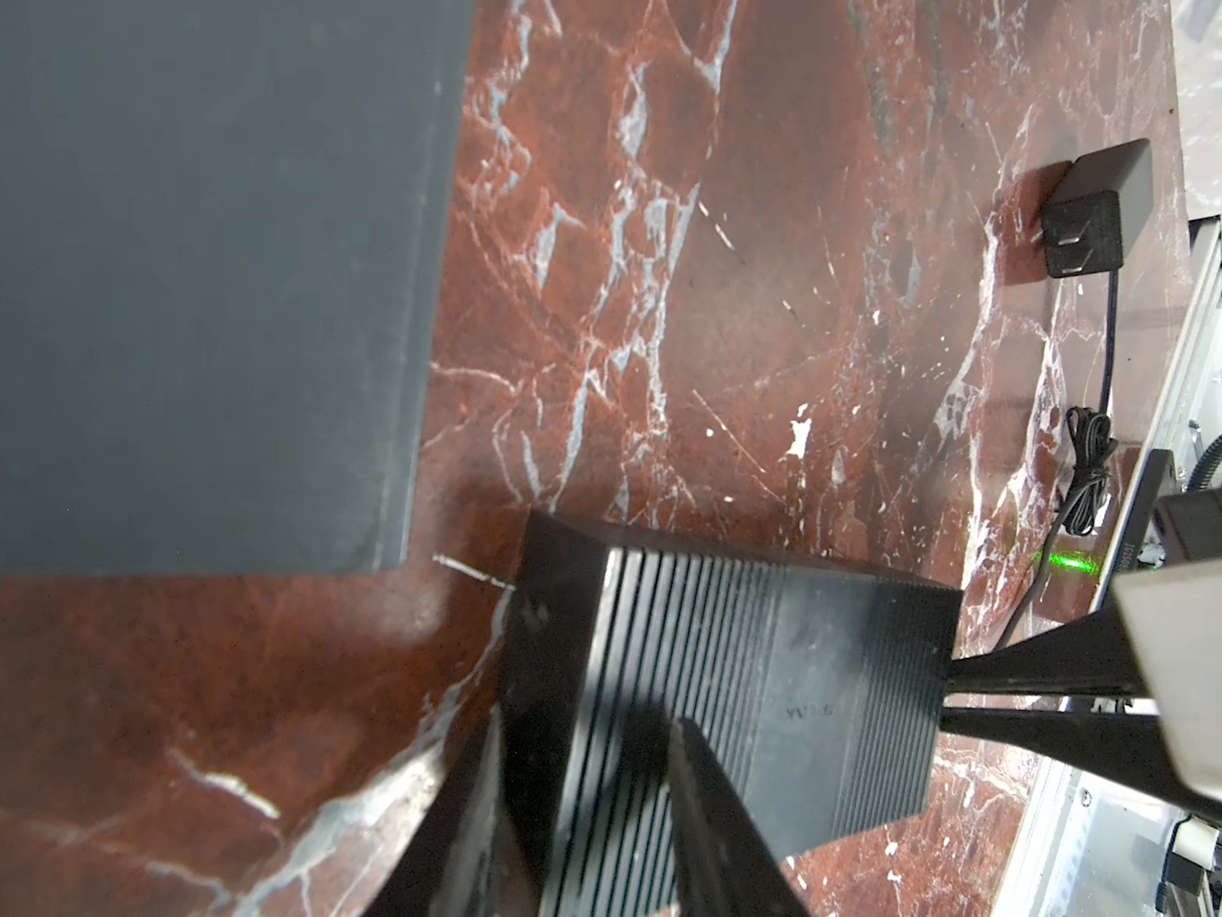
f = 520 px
Operator: width of the plug @ (1098, 208)? Round it.
Robot: The real-world width of the plug @ (1098, 208) is close to 0.05 m.
